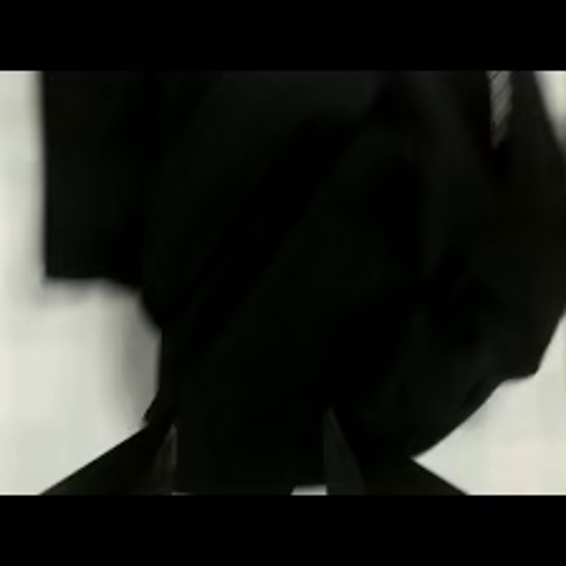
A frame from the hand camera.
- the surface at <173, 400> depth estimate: 0.322 m.
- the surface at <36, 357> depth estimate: 0.318 m.
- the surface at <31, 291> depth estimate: 0.316 m.
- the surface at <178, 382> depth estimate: 0.322 m.
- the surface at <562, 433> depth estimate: 0.392 m.
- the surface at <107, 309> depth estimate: 0.326 m.
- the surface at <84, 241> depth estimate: 0.322 m.
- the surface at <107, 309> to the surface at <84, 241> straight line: 0.040 m.
